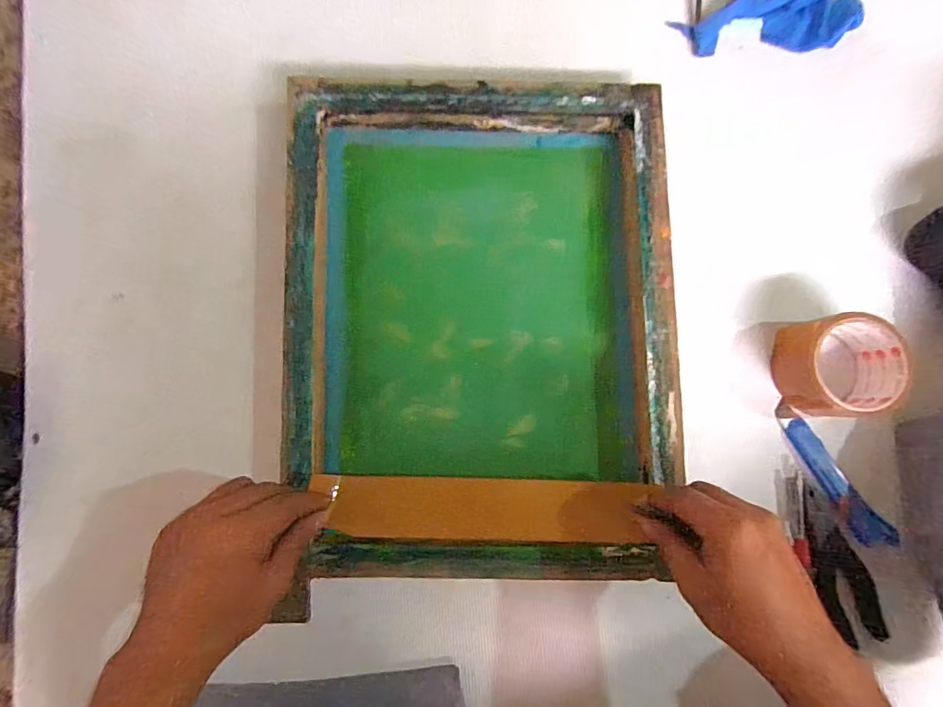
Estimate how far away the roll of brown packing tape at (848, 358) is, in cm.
41.5
